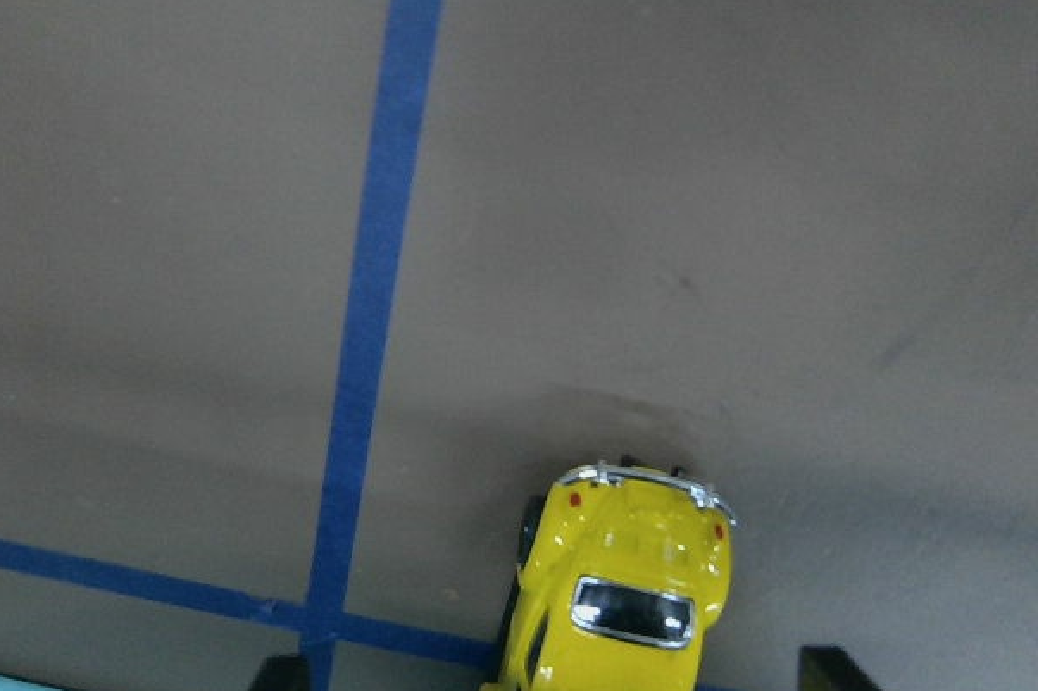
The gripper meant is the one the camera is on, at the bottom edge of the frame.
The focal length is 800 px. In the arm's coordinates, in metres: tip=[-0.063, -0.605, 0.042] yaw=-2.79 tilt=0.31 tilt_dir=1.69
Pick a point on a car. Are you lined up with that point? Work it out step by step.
Car: at (618, 595)
Spot straight below the gripper: (550, 654)
Error right in the image ≈ 0.014 m
Error up in the image ≈ 0.011 m
Image right, in the arm's axes = (cos(yaw), sin(yaw)) = (cos(-2.79), sin(-2.79)) = (-0.939, -0.344)
Image up, in the arm's axes = (-sin(yaw), cos(yaw)) = (0.344, -0.939)
Move = error right · image right + error up · image up = 0.014 · (-0.939, -0.344) + 0.011 · (0.344, -0.939) = (-0.009, -0.015) m
Target = tip + move = (-0.063, -0.605) + (-0.009, -0.015) = (-0.072, -0.620) m
Length of the move = √((-0.009)² + (-0.015)²) = 0.017 m
Lined up (within 0.02 m)? 0.017 < 0.02, so yes
